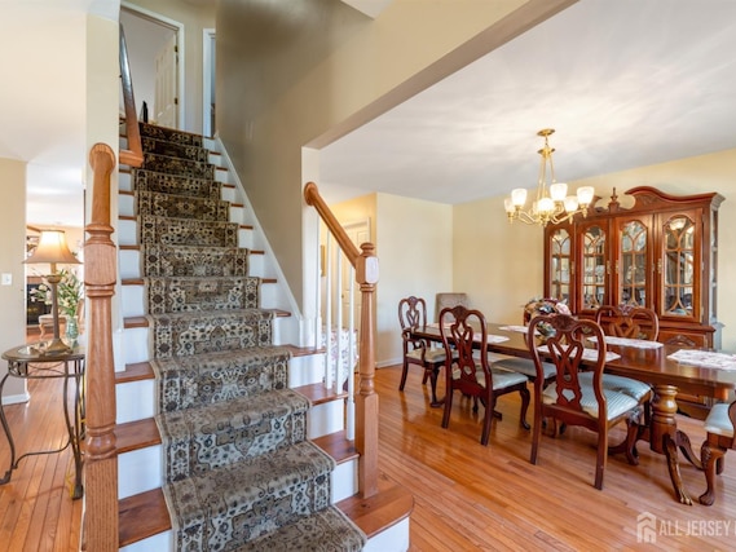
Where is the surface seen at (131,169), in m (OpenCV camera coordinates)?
(-1.82, -0.82, 2.72)

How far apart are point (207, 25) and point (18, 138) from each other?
2805 mm

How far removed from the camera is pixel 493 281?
516cm

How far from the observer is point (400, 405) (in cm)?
348

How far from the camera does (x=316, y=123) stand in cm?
209

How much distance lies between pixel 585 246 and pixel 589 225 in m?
0.23

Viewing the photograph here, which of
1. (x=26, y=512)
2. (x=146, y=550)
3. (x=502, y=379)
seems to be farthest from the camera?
(x=502, y=379)

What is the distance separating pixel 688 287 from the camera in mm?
3340

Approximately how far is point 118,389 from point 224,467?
57cm

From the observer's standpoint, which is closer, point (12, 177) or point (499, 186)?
point (12, 177)

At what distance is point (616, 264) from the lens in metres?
3.72

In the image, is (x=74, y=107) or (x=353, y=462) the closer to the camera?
(x=353, y=462)

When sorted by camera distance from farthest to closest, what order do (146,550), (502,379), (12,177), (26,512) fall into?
(12,177) > (502,379) > (26,512) > (146,550)

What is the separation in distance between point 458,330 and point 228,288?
178 centimetres

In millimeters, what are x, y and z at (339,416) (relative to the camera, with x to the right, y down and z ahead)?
(-153, 751, 1910)

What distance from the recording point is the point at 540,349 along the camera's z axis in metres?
2.54

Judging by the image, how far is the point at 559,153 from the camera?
338cm

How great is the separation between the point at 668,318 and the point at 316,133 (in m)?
3.57

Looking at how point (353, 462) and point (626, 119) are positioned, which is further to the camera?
point (626, 119)

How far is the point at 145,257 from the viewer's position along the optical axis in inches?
85.9

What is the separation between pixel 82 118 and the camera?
275 centimetres

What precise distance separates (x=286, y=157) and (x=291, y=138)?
12 centimetres

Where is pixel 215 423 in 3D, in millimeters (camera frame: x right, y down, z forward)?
(-652, 629, 1516)
